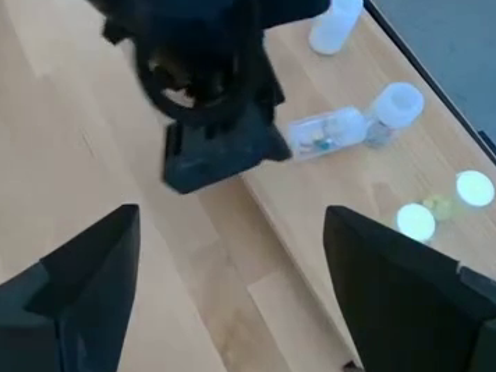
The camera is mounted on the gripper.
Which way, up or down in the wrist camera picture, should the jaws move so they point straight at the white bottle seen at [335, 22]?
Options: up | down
up
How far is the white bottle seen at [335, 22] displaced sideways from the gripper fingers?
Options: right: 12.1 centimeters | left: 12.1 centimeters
right: 12.1 centimeters
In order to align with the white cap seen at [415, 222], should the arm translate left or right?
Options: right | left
right
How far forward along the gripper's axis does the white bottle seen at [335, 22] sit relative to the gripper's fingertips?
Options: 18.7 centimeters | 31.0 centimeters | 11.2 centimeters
31.0 centimeters
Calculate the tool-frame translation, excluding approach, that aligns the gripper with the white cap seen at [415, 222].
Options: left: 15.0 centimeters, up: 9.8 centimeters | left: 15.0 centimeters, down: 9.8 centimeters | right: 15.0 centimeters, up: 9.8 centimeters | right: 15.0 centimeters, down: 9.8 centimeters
right: 15.0 centimeters, down: 9.8 centimeters
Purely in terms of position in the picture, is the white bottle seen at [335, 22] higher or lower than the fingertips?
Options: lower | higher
higher
